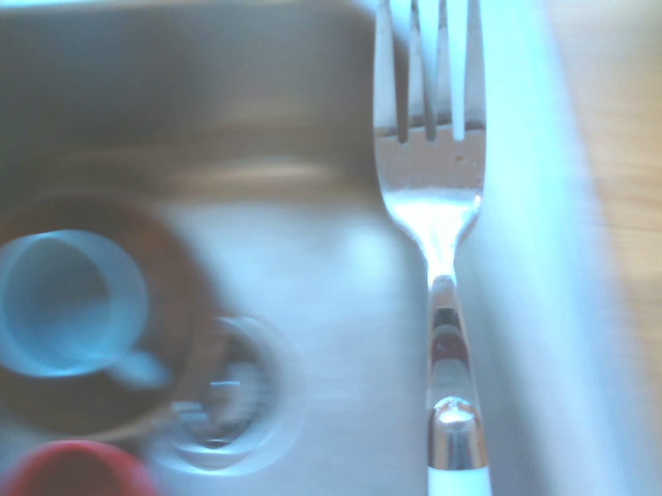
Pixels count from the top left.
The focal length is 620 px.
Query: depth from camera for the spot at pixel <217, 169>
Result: 48.6 centimeters
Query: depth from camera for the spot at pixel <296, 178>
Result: 48.4 centimeters
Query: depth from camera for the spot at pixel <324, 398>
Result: 45.7 centimeters
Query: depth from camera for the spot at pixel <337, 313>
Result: 46.8 centimeters
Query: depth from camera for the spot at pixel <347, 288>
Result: 47.1 centimeters
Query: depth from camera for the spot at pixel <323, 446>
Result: 45.0 centimeters
